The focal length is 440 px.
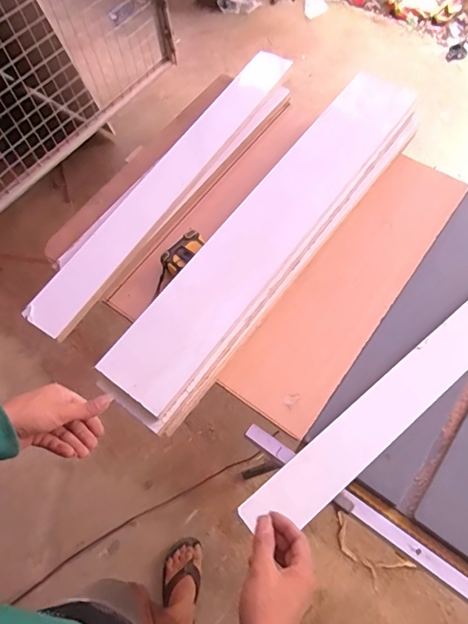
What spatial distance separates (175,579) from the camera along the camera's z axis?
1196 millimetres

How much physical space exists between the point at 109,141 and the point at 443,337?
1860mm

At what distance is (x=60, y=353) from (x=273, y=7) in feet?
6.80

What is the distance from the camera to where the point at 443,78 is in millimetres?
2079

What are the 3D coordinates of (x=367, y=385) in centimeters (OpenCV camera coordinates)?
(19.9, 11.1, 65.8)

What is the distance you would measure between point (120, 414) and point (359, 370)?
104.0 centimetres

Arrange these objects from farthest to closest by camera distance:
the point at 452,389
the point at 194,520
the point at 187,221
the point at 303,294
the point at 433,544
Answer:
the point at 194,520
the point at 187,221
the point at 303,294
the point at 452,389
the point at 433,544

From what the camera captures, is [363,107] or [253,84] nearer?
[363,107]

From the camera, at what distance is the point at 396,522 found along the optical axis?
0.60 meters

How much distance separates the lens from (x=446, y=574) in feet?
1.88

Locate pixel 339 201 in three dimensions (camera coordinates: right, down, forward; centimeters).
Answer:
(17.7, -18.5, 73.9)

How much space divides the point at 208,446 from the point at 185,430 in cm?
10.1

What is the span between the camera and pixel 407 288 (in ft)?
2.38

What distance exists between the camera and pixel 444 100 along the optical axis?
2019 mm

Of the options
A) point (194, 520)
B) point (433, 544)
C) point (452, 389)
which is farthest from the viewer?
point (194, 520)

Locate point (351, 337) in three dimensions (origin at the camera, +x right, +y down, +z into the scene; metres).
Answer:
(0.186, 0.041, 0.698)

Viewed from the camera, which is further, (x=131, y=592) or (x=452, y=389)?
(x=131, y=592)

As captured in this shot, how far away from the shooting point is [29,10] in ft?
4.71

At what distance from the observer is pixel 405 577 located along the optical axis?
1274 millimetres

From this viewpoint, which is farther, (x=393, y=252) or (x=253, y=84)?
(x=253, y=84)

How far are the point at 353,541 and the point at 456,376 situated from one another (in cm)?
93.5

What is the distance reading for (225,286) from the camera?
2.201 feet

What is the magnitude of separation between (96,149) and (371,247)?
170.0 cm
